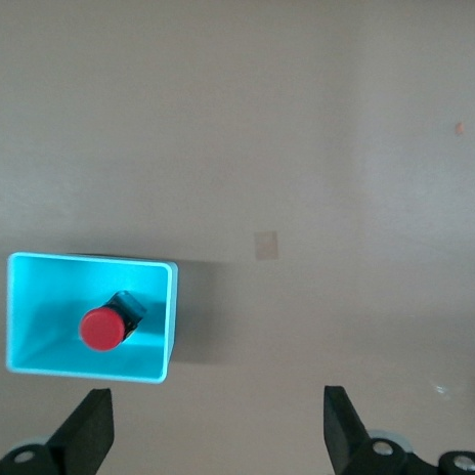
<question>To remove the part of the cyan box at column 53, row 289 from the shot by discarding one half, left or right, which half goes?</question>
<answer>left</answer>
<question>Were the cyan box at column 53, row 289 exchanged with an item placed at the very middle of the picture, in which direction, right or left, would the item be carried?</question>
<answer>left</answer>
